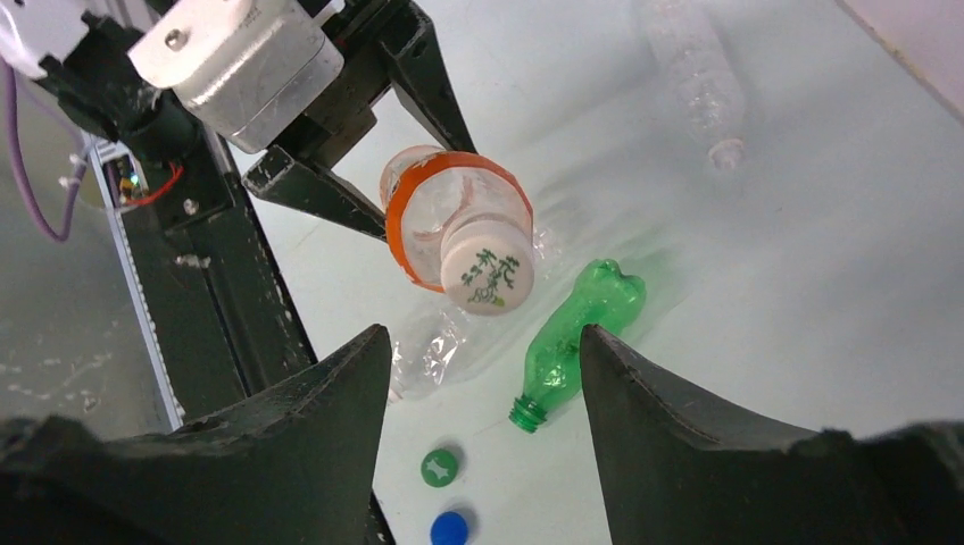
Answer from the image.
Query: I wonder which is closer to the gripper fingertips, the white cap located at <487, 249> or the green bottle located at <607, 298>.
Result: white cap
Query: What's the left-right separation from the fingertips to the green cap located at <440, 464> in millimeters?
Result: left 37
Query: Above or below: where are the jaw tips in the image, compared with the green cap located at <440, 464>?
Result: above
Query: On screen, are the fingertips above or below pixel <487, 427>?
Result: above
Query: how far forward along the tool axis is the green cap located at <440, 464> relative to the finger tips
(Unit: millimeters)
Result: 53
